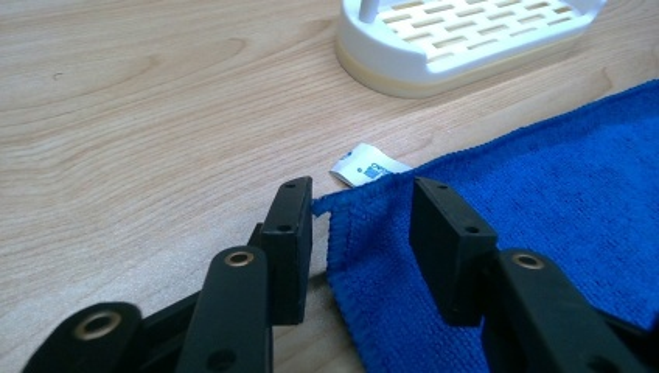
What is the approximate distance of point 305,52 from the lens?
17.2cm

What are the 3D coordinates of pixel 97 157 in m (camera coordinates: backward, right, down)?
(-0.125, -0.087, -0.011)

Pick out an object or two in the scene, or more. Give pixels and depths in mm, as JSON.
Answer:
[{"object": "cloth", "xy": [544, 179], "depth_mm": 141}, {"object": "small white tag", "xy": [367, 165], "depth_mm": 134}]

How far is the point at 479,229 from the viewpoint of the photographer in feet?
0.23

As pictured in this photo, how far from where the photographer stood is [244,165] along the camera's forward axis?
13.1 centimetres

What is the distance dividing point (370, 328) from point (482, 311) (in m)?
0.04

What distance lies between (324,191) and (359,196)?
27 mm

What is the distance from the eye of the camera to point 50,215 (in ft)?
0.36

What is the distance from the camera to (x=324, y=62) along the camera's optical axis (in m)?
0.17

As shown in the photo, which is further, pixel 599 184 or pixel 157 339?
pixel 599 184

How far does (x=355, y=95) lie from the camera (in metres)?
0.16

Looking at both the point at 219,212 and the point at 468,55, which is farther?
the point at 468,55

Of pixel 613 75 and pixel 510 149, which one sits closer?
pixel 510 149

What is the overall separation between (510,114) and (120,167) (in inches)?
6.84

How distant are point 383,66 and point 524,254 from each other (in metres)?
0.11

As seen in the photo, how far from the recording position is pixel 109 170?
12.3 centimetres

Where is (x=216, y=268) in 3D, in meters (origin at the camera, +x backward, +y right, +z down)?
(-0.064, -0.022, 0.015)

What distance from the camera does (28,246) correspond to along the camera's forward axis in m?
0.10
